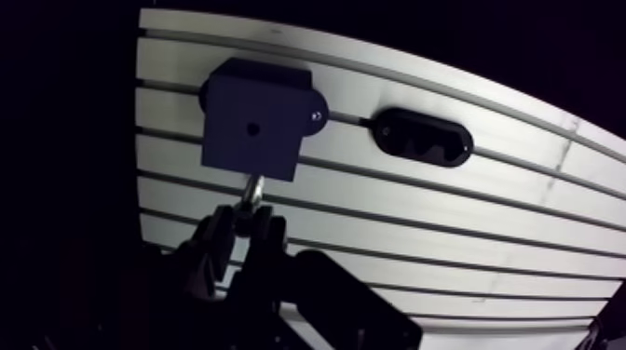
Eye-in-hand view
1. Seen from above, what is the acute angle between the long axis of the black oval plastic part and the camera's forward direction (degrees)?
85
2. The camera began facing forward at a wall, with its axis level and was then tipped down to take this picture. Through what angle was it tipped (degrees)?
63
